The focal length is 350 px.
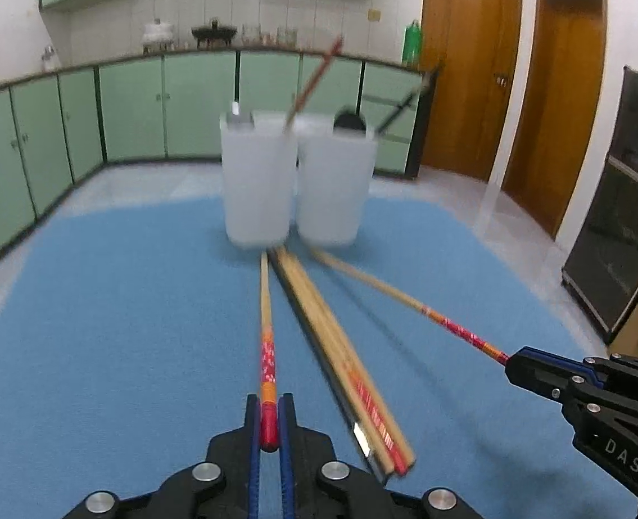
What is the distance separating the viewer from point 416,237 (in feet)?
1.378

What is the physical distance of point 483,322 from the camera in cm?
30.1

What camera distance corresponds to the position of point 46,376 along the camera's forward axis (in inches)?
6.89

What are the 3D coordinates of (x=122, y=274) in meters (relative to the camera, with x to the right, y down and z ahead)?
(-0.179, 0.009, 0.281)

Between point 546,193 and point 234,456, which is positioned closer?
point 234,456

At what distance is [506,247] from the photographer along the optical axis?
1.706 meters

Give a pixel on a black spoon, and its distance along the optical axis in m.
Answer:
[350,121], 0.344 m

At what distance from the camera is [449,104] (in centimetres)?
243.6

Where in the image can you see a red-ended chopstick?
(316, 79)

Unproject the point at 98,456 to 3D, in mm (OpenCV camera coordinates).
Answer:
(-123, 109, 141)

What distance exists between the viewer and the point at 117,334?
221mm

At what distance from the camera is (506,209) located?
2.271 metres

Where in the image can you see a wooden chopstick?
(267, 326)

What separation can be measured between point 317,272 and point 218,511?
0.271 m

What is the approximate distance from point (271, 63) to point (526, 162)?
2128 millimetres

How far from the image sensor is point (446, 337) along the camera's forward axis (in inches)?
10.85

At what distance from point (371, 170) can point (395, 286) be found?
0.376 feet

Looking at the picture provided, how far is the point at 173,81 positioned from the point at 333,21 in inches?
47.43

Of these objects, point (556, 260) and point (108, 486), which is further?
point (556, 260)

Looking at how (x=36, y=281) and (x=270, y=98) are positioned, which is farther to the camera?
(x=270, y=98)

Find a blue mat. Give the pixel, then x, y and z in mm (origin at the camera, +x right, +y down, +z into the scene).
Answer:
[100,326], at (-168, 48, 224)
